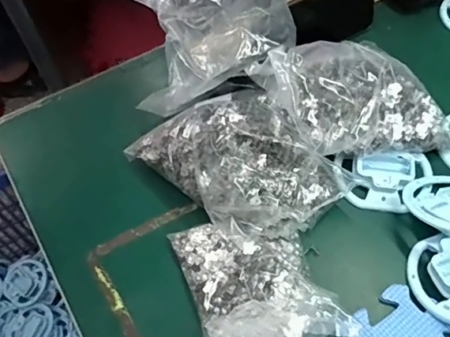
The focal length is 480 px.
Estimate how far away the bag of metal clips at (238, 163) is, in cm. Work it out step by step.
Endpoints: (182, 111), (303, 230)
Actual size ≈ 17.5 cm
Apparent size = sqrt((303 - 182)^2 + (230 - 111)^2) = 170 px
Distance = focal length * actual size / apparent size = 480 * 17.5 / 170 = 49.4 cm
